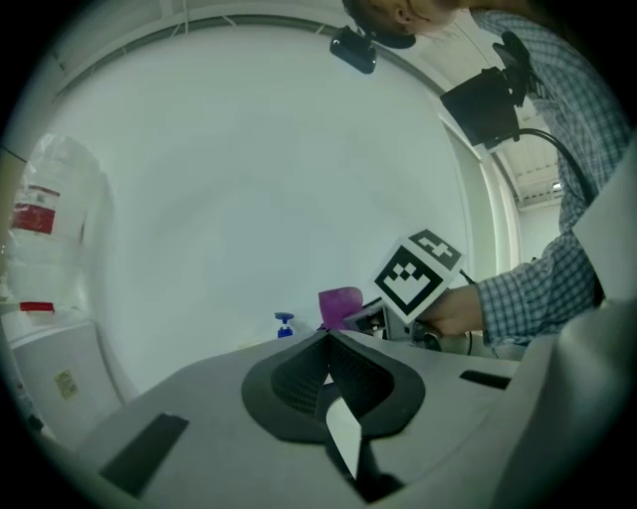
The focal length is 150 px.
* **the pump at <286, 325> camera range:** 0.32 m
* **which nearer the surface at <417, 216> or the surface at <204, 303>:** the surface at <204, 303>
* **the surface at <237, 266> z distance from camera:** 0.31 m
